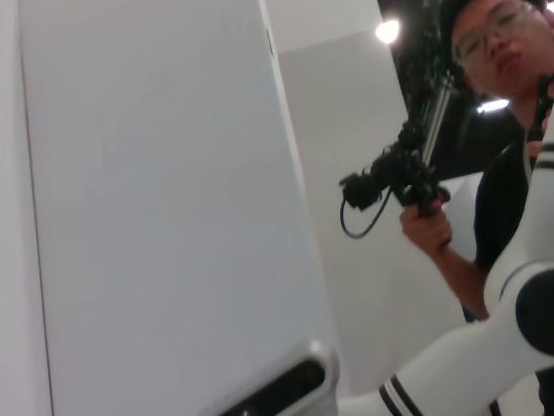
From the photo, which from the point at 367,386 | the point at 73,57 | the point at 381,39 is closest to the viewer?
the point at 73,57

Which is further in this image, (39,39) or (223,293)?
(39,39)

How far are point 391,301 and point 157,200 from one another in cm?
109.6

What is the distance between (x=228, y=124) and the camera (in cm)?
88.1

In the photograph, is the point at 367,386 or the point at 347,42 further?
the point at 347,42

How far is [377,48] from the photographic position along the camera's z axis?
202.0 centimetres

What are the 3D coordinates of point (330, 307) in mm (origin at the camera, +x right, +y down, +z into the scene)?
(73, 136, 829)

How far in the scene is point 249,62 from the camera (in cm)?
89.7

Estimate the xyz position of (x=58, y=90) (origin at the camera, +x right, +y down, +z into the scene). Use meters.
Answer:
(-0.335, -0.180, 0.942)

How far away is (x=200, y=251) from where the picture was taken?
84.5 cm

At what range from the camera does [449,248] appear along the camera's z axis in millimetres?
1012

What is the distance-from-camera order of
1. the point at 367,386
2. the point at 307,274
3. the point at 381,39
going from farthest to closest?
the point at 381,39 > the point at 367,386 > the point at 307,274

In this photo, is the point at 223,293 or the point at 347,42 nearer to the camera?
the point at 223,293

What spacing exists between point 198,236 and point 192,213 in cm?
3.5

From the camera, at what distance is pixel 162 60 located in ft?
3.019

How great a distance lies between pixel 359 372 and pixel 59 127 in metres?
1.175

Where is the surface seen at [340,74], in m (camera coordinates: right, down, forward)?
(0.209, -0.437, 2.013)

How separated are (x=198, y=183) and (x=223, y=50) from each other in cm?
20.4

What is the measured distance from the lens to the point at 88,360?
83.9 centimetres

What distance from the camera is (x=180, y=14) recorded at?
3.054ft

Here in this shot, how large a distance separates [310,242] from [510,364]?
393mm

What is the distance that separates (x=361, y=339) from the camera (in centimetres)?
178.8

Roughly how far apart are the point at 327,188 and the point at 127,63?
1.074 metres
